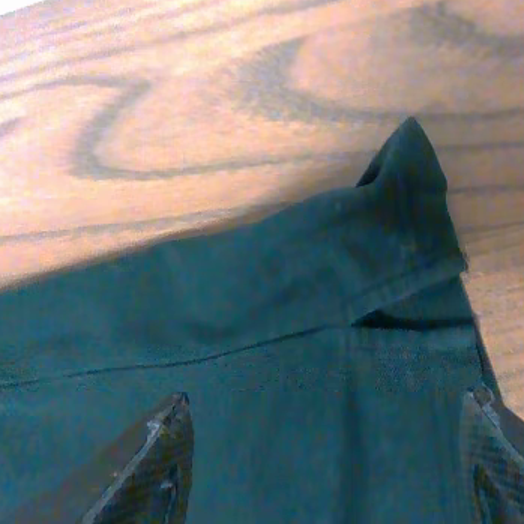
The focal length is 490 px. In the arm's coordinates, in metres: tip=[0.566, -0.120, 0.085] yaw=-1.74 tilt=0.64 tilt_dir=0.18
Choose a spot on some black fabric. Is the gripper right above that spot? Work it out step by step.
Black fabric: at (295, 316)
Going straight down, the gripper lands at: (382, 383)
Gap right in the picture ~ -0.035 m
Gap up in the picture ~ 0.026 m
Picture right, in the arm's axes = (cos(yaw), sin(yaw)) = (cos(-1.74), sin(-1.74)) = (-0.168, -0.986)
Picture up, in the arm's axes = (-sin(yaw), cos(yaw)) = (0.986, -0.168)
Move = gap right * picture right + gap up * picture up = -0.035 * (-0.168, -0.986) + 0.026 * (0.986, -0.168) = (0.032, 0.030) m
Goal = tip + move = (0.566, -0.120) + (0.032, 0.030) = (0.598, -0.090) m
Length of the move = sqrt(0.032**2 + 0.030**2) = 0.044 m
Lined up (within 0.02 m)? 0.044 >= 0.02, so no
